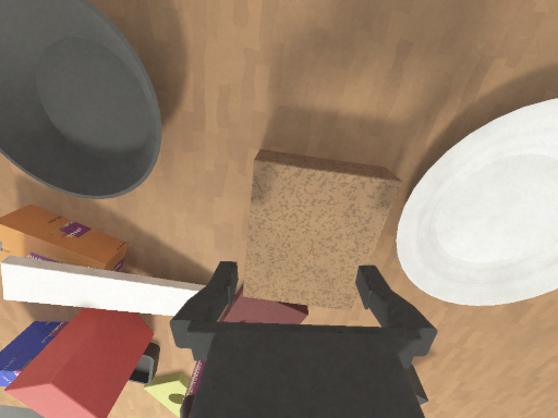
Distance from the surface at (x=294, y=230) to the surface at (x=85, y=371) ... 9.7 inches
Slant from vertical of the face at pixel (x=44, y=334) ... 0°
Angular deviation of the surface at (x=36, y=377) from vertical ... 0°
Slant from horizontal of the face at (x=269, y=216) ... 0°
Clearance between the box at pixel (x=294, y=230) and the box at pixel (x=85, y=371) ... 6.4 inches
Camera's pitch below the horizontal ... 63°
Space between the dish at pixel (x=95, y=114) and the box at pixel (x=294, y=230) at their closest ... 2.5 inches
